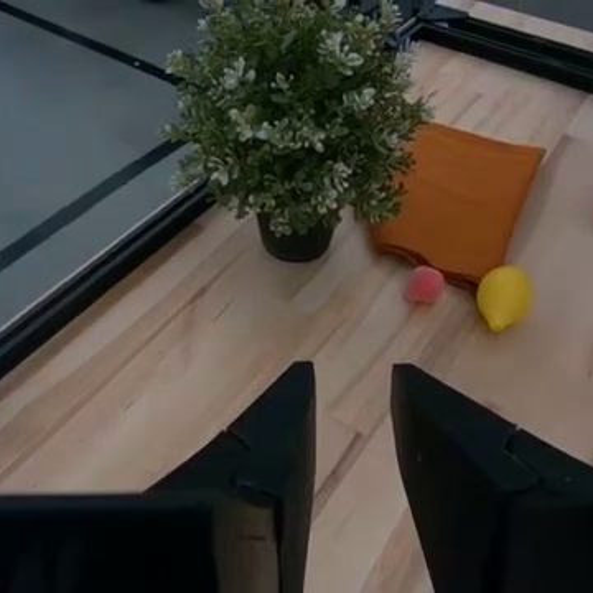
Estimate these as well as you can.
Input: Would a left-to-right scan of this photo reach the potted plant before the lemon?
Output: yes
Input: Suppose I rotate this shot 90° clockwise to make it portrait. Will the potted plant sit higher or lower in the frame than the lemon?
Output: higher
